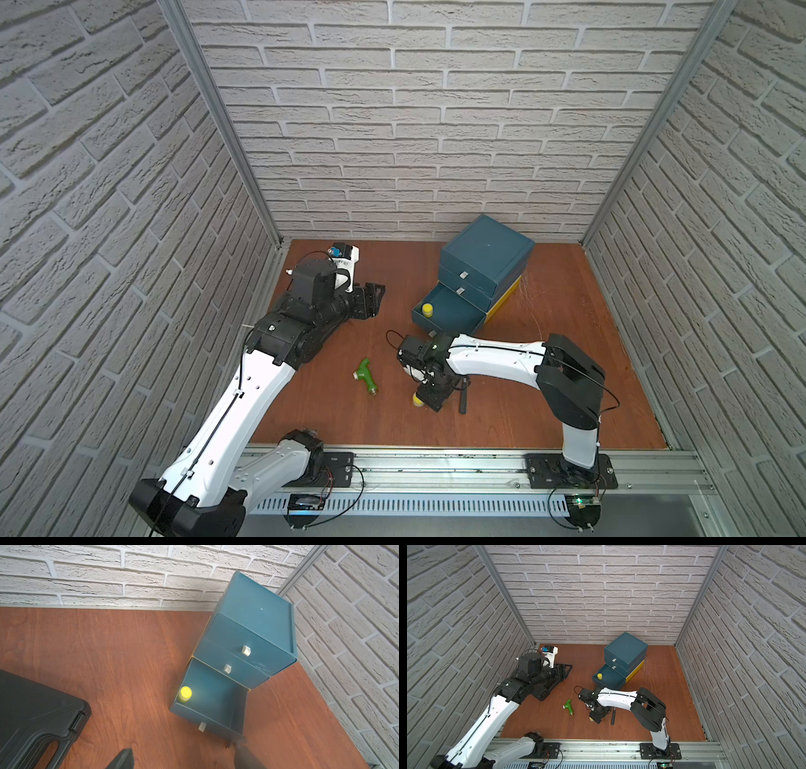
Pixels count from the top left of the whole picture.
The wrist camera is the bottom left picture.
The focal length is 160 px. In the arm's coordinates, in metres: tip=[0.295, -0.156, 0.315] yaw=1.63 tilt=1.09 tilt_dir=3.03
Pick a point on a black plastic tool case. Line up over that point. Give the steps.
Black plastic tool case: pixel (13, 724)
Going straight down, the gripper lands at: (142, 768)
Offset right in the image ≈ -0.223 m
Offset up in the image ≈ 0.055 m
Image right, in the arm's axes = (cos(yaw), sin(yaw)) = (cos(1.63), sin(1.63)) = (-0.059, 0.998)
Image up, in the arm's axes = (-sin(yaw), cos(yaw)) = (-0.998, -0.059)
Move = offset right · image right + offset up · image up = -0.223 · (-0.059, 0.998) + 0.055 · (-0.998, -0.059) = (-0.042, -0.226) m
Goal = tip + move = (0.295, -0.156) + (-0.042, -0.226) = (0.253, -0.382) m
Distance to move = √((-0.042)² + (-0.226)²) = 0.230 m
Lined up to begin with (within 0.02 m)? 0.230 ≥ 0.02, so no
